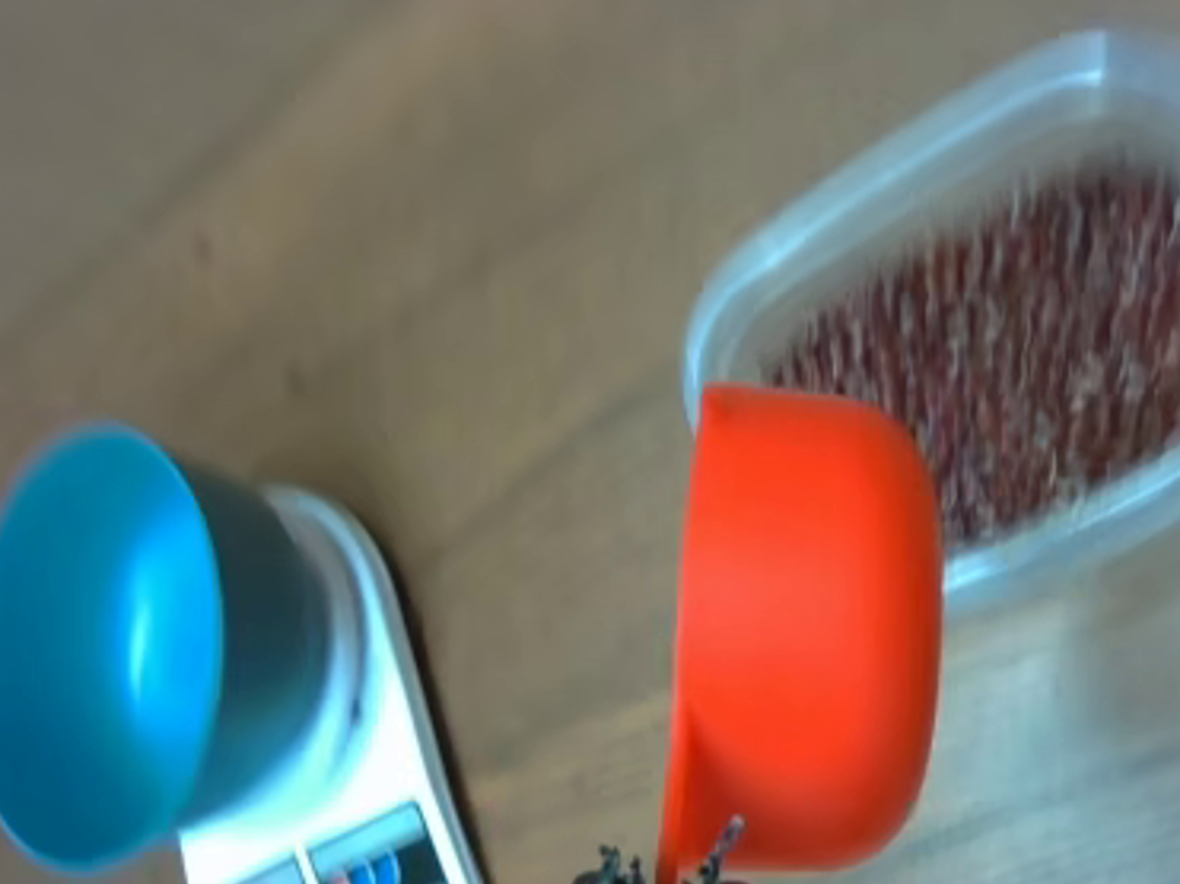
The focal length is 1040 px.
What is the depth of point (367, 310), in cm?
48.1
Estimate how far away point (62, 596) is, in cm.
44.9
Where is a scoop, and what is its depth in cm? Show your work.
Position in the image: (812, 558)
Edges: (672, 751), (923, 772)
Span in pixels = √((923 − 672)² + (772 − 751)²) = 252 px
Physical span ≈ 2.6 cm
Depth = focal length × physical span ÷ span in pixels = 1040 × 2.6 ÷ 252 = 10.7 cm
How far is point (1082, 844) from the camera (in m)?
0.306
